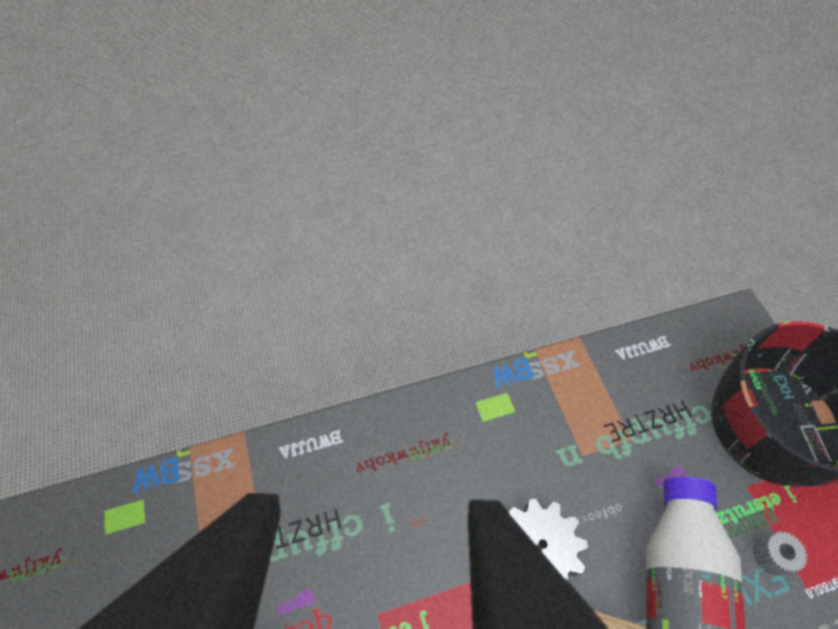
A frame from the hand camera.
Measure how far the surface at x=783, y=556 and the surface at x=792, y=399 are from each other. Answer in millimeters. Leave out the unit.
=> 112
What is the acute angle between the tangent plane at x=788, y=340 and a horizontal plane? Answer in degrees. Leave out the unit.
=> 86
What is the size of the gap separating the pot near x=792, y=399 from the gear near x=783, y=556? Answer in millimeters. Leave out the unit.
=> 31
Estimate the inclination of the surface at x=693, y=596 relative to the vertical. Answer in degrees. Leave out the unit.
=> 68
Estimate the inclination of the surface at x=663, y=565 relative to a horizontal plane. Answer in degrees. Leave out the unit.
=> 60
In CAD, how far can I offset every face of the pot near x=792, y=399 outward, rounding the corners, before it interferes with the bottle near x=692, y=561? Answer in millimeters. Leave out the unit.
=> 35
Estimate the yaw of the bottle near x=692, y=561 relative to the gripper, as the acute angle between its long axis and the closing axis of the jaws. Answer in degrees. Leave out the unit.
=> 80
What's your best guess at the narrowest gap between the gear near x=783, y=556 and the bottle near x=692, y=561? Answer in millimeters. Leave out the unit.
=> 26
